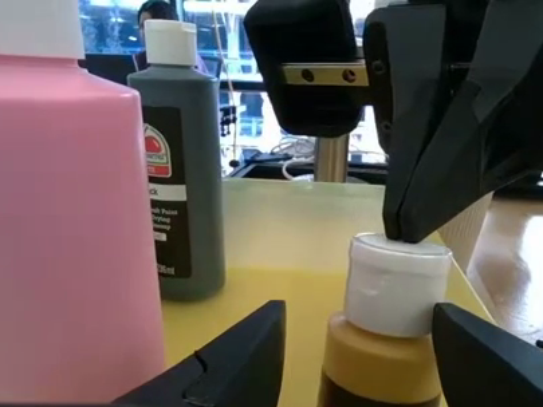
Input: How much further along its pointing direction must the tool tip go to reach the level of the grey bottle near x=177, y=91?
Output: 148mm
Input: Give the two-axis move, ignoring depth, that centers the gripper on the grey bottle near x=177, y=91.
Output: 85mm to the left; 54mm up
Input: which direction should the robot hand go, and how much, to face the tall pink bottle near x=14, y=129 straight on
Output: 67mm to the left; 48mm up
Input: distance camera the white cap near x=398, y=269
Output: 103mm
